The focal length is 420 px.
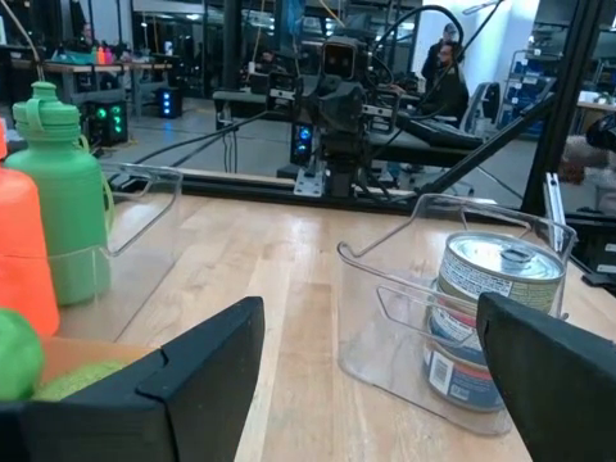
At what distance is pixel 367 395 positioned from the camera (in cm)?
32.4

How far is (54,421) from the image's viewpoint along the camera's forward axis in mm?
40

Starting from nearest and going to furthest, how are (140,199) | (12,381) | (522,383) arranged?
(522,383), (12,381), (140,199)

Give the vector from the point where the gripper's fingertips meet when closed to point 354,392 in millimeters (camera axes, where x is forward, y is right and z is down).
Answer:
(219, 21, 108)

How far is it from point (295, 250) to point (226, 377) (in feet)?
1.591

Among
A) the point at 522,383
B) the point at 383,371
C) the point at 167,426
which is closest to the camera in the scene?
the point at 167,426

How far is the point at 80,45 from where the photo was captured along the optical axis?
3.986 meters

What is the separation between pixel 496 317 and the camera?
0.092m

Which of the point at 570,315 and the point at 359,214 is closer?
the point at 570,315

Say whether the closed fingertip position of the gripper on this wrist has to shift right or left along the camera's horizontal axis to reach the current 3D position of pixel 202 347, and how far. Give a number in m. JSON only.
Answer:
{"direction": "left", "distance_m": 0.035}

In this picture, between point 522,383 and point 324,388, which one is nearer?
point 522,383

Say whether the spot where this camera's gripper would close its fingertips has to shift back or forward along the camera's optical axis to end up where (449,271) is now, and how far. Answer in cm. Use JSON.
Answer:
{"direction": "forward", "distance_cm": 19.5}

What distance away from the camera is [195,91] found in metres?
4.769

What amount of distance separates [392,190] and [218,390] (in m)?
0.785

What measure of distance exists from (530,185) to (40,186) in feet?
2.414

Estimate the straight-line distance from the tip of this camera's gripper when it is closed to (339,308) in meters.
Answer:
0.336

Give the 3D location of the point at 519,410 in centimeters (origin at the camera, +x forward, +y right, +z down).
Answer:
(8.3, 4.4, 3.7)

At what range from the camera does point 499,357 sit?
0.091 metres

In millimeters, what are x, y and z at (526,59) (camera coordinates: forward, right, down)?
(3483, 1892, -1481)

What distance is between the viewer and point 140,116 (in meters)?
5.022

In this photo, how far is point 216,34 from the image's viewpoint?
177.66 inches

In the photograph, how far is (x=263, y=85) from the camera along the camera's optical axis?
23.23 inches

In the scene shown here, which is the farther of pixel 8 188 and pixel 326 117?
pixel 326 117

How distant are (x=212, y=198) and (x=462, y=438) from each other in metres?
0.577

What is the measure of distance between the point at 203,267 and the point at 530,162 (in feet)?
2.120

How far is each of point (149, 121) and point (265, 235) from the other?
4898 millimetres

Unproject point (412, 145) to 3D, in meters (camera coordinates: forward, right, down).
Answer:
(1.139, 0.291, -0.236)
